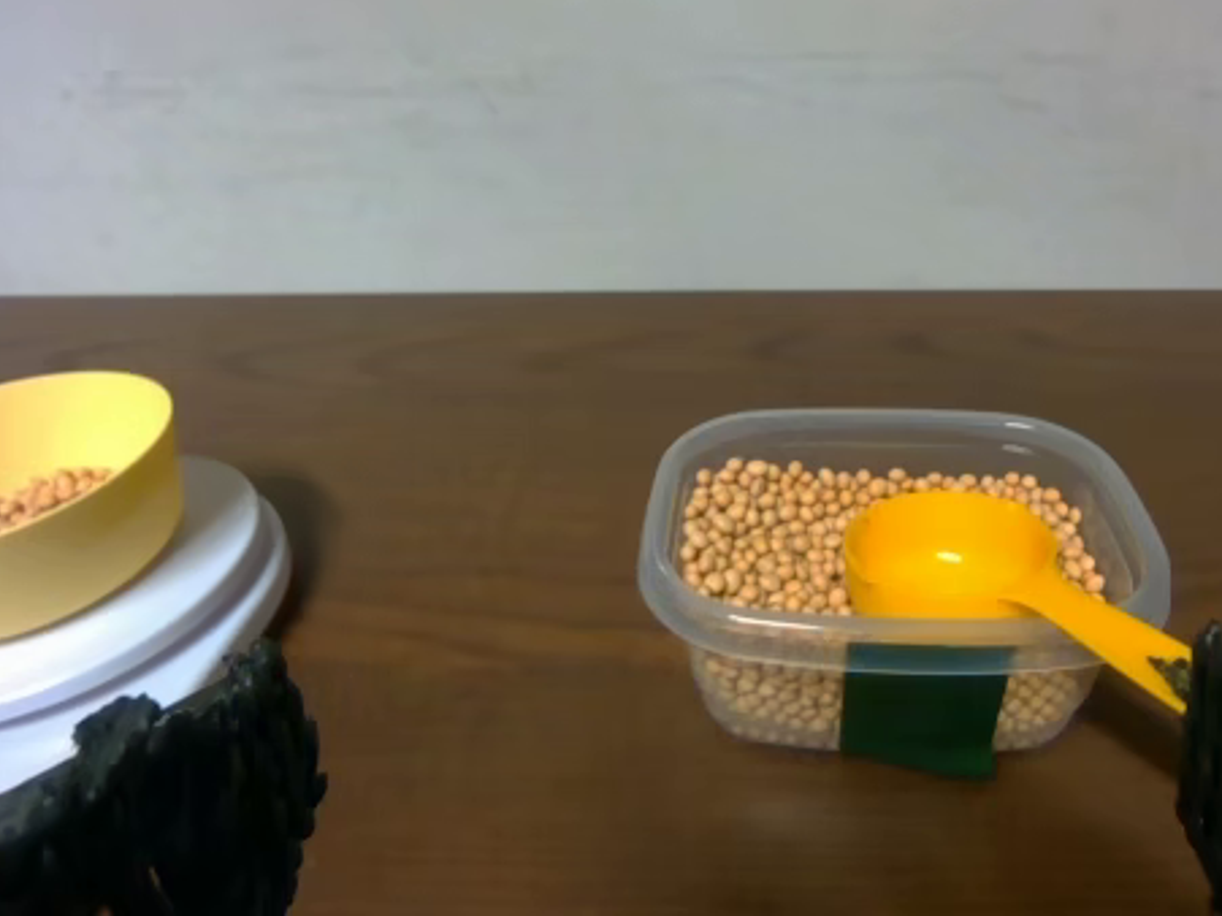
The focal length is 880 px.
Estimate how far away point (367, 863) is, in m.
0.261
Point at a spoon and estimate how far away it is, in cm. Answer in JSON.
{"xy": [957, 551], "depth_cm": 29.2}
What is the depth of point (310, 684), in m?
0.321
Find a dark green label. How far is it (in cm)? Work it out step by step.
Location: (914, 714)
Edge pixels: (844, 699), (998, 713)
Span in pixels = √((998 − 844)² + (713 − 699)²) = 155 px
True span ≈ 4.6 cm
Distance = focal length × true span / span in pixels = 880 × 4.6 / 155 = 26.1 cm
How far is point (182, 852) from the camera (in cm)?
7.2
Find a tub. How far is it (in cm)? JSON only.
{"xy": [678, 592], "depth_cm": 25.1}
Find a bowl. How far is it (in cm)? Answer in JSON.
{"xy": [6, 543], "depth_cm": 26.0}
